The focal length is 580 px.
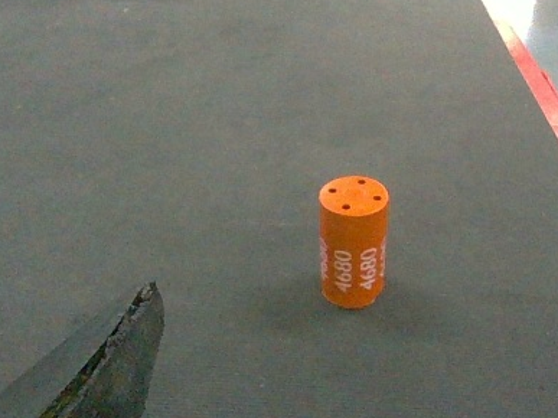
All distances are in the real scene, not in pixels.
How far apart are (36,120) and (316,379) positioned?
0.480m

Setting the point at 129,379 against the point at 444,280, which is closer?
the point at 129,379

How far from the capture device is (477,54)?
2.696 ft

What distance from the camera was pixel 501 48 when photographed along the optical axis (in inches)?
33.18

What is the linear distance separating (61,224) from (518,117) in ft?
1.607

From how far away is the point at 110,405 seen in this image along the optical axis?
0.280ft

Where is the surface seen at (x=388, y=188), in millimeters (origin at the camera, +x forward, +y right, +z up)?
(522, 100, 19)

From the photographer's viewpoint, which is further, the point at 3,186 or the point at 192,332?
the point at 3,186

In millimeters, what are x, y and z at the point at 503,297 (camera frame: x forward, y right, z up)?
(394, 157, -62)

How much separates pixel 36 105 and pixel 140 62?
170mm

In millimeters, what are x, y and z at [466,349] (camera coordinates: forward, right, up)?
(358, 117, -88)

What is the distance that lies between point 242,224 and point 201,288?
0.264 ft

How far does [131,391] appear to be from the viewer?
0.304 feet

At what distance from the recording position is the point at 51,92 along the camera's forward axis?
2.414 feet

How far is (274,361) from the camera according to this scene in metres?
0.361

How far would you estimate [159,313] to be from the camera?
10.4cm

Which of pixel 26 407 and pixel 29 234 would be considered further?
pixel 29 234

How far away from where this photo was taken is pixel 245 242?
1.511ft

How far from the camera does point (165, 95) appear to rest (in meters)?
0.720

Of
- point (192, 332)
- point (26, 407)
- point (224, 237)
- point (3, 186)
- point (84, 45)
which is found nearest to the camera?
point (26, 407)

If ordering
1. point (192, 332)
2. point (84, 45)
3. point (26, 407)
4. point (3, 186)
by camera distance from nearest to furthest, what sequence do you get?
point (26, 407), point (192, 332), point (3, 186), point (84, 45)

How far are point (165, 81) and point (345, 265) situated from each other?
0.478 metres
